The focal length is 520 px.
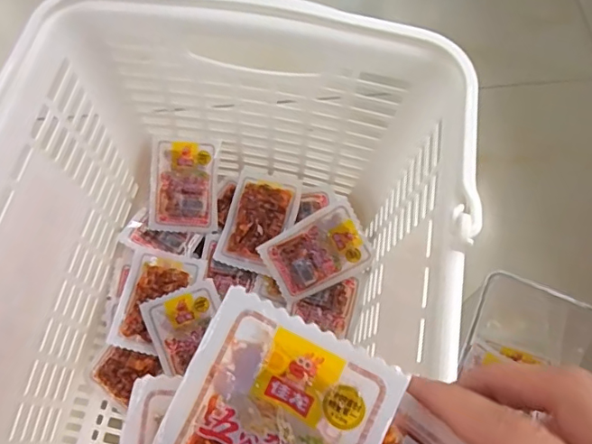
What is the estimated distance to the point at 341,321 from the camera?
47.5 centimetres

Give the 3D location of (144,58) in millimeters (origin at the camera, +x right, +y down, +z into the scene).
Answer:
(-119, -129, 401)

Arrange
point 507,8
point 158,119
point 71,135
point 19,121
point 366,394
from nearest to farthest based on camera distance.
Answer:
point 366,394, point 19,121, point 71,135, point 158,119, point 507,8

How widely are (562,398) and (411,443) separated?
0.165 feet

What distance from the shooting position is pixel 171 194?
48.7cm

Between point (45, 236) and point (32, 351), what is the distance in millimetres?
91

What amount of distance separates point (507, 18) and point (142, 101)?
49.8 centimetres

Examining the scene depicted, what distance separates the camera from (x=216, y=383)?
17.9 centimetres

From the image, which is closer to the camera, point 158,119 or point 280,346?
point 280,346

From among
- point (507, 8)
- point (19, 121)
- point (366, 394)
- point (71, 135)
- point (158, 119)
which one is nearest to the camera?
point (366, 394)

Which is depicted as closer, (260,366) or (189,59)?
(260,366)

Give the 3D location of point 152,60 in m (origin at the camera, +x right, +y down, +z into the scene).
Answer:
(-0.114, -0.127, 0.402)

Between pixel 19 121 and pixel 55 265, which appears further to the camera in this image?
pixel 55 265

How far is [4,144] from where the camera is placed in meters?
0.33

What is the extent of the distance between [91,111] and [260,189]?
163mm

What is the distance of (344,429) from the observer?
0.562 feet

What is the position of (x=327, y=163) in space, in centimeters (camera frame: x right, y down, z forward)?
(2.8, -5.4, 48.5)

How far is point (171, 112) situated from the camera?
450 millimetres

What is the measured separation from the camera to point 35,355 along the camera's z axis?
397 millimetres

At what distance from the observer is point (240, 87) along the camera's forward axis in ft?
1.38

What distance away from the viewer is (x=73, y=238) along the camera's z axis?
0.43 metres

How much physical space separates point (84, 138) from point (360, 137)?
0.23m

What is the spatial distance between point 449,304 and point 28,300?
300 mm
